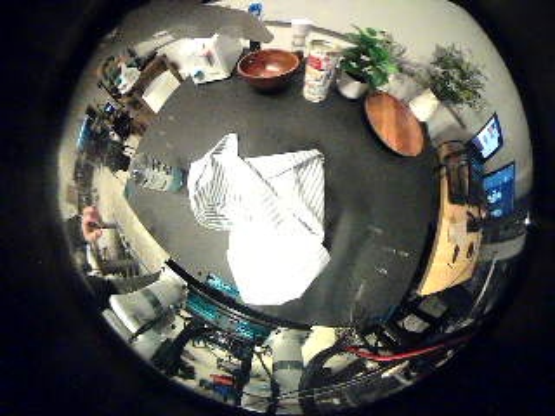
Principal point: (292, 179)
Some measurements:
How far apart, point to point, are the point at <368, 188> and the point at <271, 189>?
(A) 4.8 inches
(B) 6.9 inches
(C) 9.9 inches
(C)
Is the camera more than 8 inches away from the point at <271, 189>?
(A) Yes
(B) No
(A)
How far away from the viewer does the point at <389, 96> sit?
(A) 25.2 inches
(B) 8.8 inches
(C) 14.9 inches
(C)
Which is nearer in depth, the point at <321, 252> or the point at <304, 196>?
(A) the point at <321, 252>
(B) the point at <304, 196>
(A)
Tell me the distance between the camera and the point at <368, 188>.
(A) 26.8 inches
(B) 6.0 inches
(C) 12.6 inches
(C)
How far does the camera sit from the point at <306, 231>?
(A) 47.0 inches
(B) 15.6 inches
(C) 27.1 inches
(D) 9.0 inches
(D)
I want to know how far the point at <398, 224> is from the camera.
(A) 17.0 inches
(B) 11.8 inches
(B)
how far the point at <321, 252> from the point at <398, 224>
(A) 5.5 inches
(B) 3.0 inches
(C) 10.2 inches
(C)
